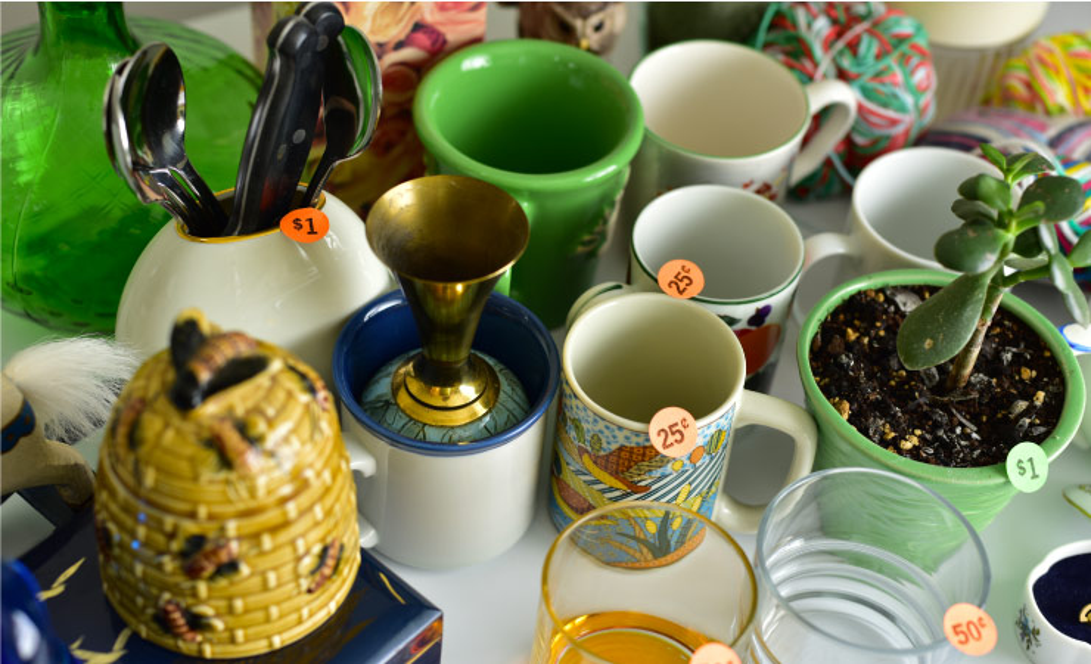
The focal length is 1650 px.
Hey, how wide's the yellow beehive honey pot at 224,496? Report lengths in mm. Answer in JSON.
=> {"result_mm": 113}
Could you tell me the width of the blue and white mug at 445,474? Report lengths in mm. Answer in JSON.
=> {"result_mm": 86}
Figure out the length of the brass trumpet-shaped vase at 447,306. Report lengths in mm. Answer in JSON.
=> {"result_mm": 112}
Measure the yellow beehive honey pot at 224,496 to the green ceramic cup at 537,152, straight line. Report lengths in mm. Answer in JSON.
=> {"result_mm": 374}
